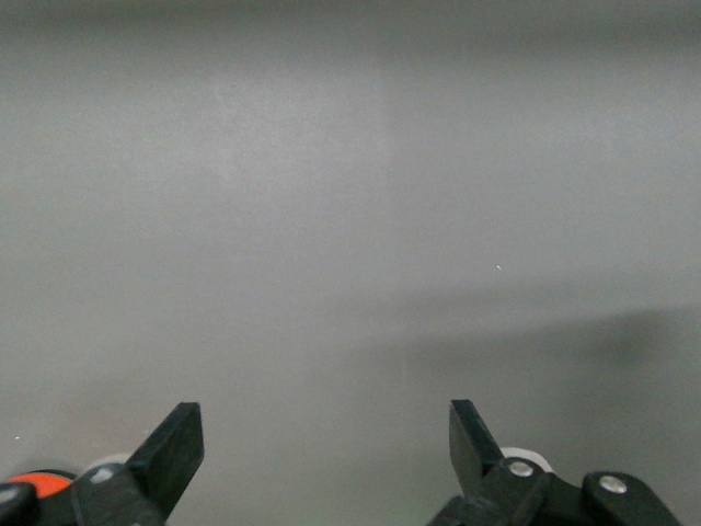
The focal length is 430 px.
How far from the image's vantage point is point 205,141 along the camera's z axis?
21.27 inches

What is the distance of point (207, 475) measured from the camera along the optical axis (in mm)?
616

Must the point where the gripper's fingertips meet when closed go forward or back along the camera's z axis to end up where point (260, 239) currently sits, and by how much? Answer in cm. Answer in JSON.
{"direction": "forward", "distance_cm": 39.7}

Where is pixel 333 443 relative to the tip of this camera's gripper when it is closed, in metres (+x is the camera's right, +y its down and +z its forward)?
(-0.019, 0.190, 0.445)

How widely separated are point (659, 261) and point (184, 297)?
0.648 metres

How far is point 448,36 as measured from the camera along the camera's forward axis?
523mm

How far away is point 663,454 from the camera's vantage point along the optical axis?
61.8cm

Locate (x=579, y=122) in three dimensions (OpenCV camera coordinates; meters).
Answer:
(0.290, -0.187, 0.541)

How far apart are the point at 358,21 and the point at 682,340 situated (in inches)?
24.18

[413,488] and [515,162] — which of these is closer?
[515,162]

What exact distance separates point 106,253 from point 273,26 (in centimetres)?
36.3

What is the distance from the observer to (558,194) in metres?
0.556

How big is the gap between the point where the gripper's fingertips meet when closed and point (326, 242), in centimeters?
41.0

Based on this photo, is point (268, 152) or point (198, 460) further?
point (268, 152)

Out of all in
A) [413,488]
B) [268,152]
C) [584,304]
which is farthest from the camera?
[413,488]

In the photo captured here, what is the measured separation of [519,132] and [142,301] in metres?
0.547

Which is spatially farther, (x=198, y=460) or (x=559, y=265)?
(x=559, y=265)

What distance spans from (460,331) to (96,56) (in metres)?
0.587

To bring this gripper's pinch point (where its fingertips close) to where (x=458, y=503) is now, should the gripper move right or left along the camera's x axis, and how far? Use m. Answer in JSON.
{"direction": "right", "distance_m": 0.031}

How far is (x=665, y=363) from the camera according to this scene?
596 millimetres

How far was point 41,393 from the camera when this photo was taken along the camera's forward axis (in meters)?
0.594

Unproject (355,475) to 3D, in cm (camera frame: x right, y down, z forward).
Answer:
(0.2, 30.3, 61.8)

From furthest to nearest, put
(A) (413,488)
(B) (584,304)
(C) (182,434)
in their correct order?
1. (A) (413,488)
2. (B) (584,304)
3. (C) (182,434)

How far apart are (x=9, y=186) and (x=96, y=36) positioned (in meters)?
0.224

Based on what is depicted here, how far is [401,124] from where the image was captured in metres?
0.540

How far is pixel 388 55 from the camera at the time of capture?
20.71 inches

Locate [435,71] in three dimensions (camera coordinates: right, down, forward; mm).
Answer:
(102, -246, 530)
